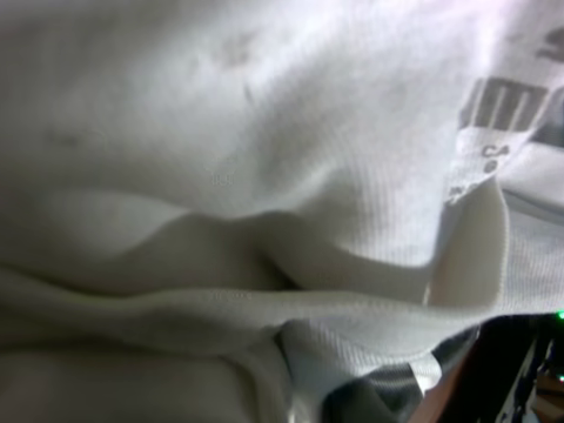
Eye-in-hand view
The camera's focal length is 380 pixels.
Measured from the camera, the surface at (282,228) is 8.4 cm away.
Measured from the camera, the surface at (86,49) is 6.4 cm away.
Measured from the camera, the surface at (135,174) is 7.2 cm away.
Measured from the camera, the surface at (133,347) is 7.7 cm away.
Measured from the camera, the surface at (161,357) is 7.7 cm away.
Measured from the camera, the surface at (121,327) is 7.4 cm away.
